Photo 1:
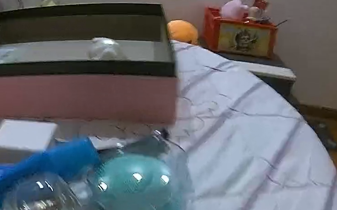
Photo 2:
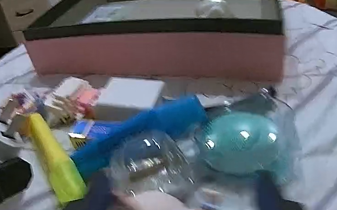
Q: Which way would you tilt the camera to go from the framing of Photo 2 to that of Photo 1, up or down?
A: Up
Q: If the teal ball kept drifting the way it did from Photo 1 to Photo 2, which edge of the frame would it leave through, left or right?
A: Right
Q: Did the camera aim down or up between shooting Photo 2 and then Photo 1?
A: Up
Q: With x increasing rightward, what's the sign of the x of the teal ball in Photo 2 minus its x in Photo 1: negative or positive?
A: Positive
